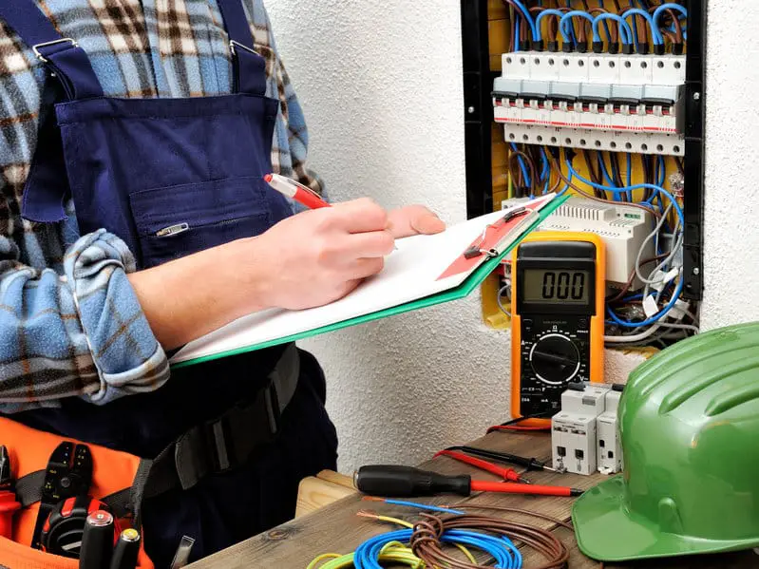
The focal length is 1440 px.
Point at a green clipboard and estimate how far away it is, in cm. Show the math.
Position in the image: (399, 309)
Endpoints: (174, 369), (567, 198)
Size in pixels = √((567 - 174)² + (369 - 198)²) = 429 px
Physical size ≈ 32.0 cm
Depth = focal length × physical size / size in pixels = 1440 × 32.0 / 429 = 107.4 cm
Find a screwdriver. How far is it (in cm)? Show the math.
Position in the image: (439, 483)
Endpoints: (353, 478), (581, 493)
Size in pixels = √((581 - 353)² + (493 - 478)²) = 228 px
Physical size ≈ 19.4 cm
Depth = focal length × physical size / size in pixels = 1440 × 19.4 / 228 = 122.5 cm
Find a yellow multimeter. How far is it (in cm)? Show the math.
Position in the image: (555, 320)
Endpoints: (540, 425), (566, 233)
Size in pixels = √((566 - 540)² + (425 - 233)²) = 194 px
Physical size ≈ 18.5 cm
Depth = focal length × physical size / size in pixels = 1440 × 18.5 / 194 = 137.3 cm
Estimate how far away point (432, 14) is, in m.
1.468
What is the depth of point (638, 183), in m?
1.416
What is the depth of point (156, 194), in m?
1.242
